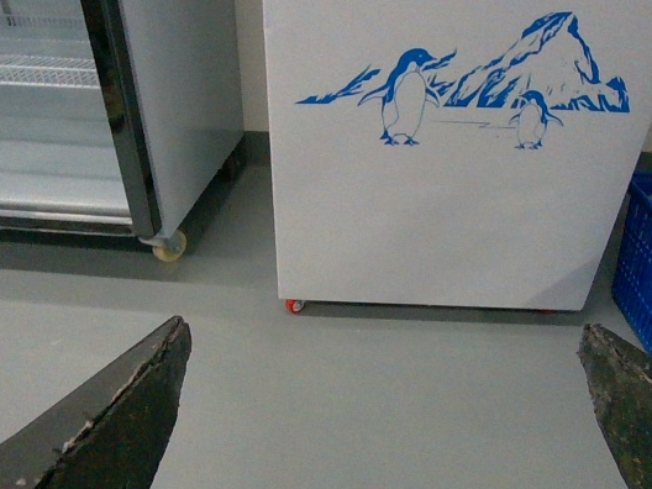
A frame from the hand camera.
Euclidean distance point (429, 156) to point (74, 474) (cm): 61.6
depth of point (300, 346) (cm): 79.5
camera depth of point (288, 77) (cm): 60.0
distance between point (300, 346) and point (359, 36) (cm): 47.2
